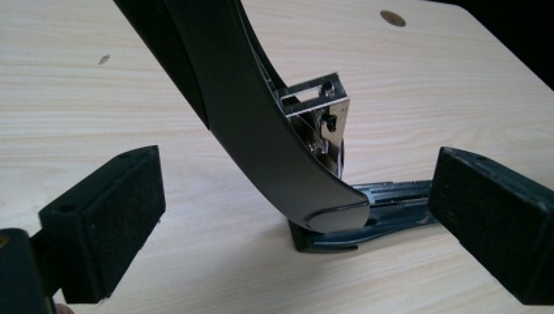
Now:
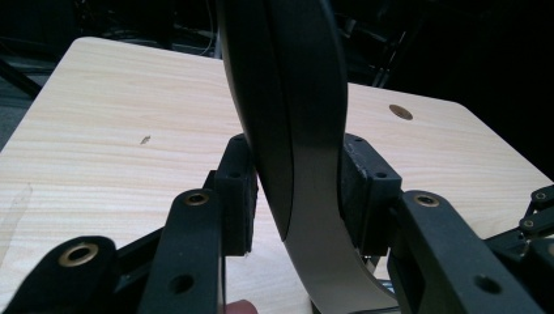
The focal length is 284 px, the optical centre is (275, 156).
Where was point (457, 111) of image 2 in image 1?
[457, 16]
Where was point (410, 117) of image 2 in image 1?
[403, 23]
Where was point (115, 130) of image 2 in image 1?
[68, 50]
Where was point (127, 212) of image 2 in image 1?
[91, 135]
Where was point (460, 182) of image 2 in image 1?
[449, 91]
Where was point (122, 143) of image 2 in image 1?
[77, 64]
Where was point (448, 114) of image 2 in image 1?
[446, 19]
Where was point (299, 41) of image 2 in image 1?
moved
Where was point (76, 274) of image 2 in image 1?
on the gripper
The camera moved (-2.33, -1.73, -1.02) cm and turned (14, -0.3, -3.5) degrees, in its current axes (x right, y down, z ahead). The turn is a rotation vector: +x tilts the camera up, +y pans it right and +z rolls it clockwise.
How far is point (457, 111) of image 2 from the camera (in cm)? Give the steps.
Match in image 1: (457, 16)
Lens distortion: small
Corrected for the turn = (457, 16) rotated by (-14, 0.3, 3.5) degrees = (450, 104)
Disparity in x = 450 - 457 = -7 px, too small to triangulate
Estimated depth ~ 64.9 cm
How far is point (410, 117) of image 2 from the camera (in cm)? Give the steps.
Match in image 1: (403, 23)
Lens distortion: small
Corrected for the turn = (403, 23) rotated by (-14, 0.3, 3.5) degrees = (400, 107)
Disparity in x = 400 - 410 = -10 px
Pixels from centre = 400 - 275 = 125 px
Depth = (focal length * move right - pixels from centre * move ahead) / disparity = (284 * (-2.33) - 125 * (-1.02)) / (-10) = (-661.72 - (-127.5)) / (-10) = -534.22 / (-10) = 53.4 cm
